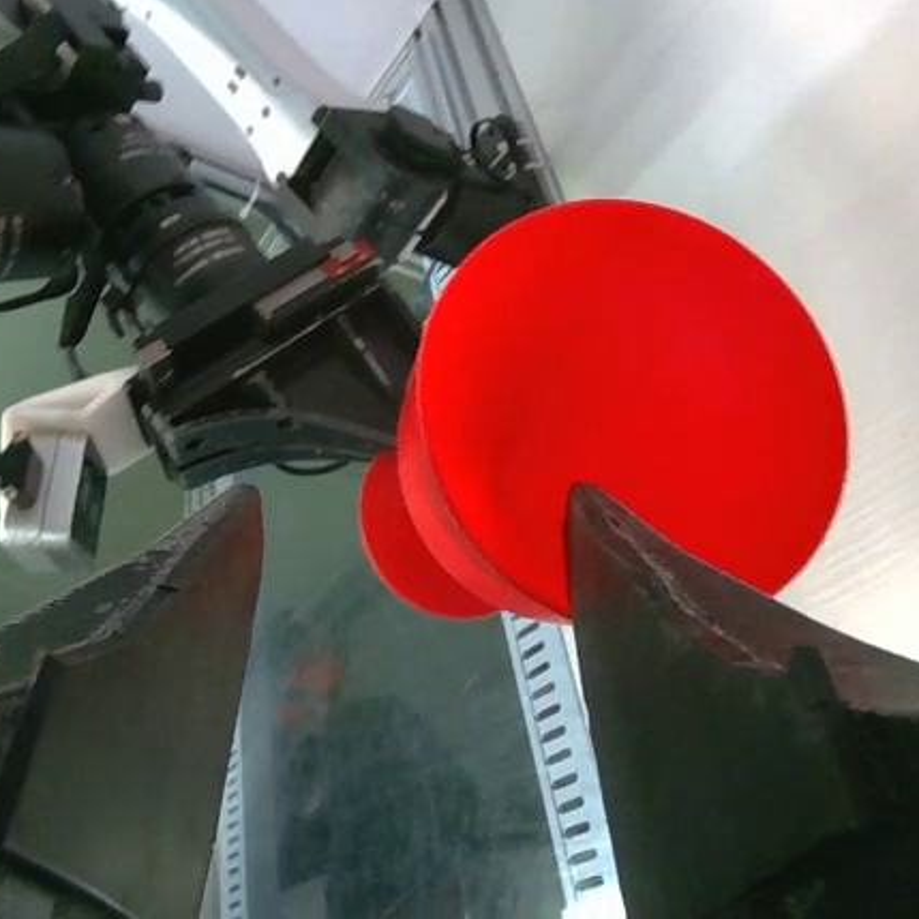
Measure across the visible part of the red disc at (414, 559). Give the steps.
Actual size ≈ 5.9 cm
Edges: (364, 482), (454, 618)
Apparent size = √((454 − 364)² + (618 − 482)²) = 163 px
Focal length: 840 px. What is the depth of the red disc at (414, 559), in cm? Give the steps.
Distance = focal length × actual size ÷ apparent size = 840 × 5.9 ÷ 163 = 30.4 cm
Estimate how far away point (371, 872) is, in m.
0.508
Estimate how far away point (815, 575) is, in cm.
33.3
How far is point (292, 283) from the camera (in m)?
0.298
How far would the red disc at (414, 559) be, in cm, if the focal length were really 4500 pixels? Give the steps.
Distance = focal length × actual size ÷ apparent size = 4500 × 5.9 ÷ 163 = 162.9 cm
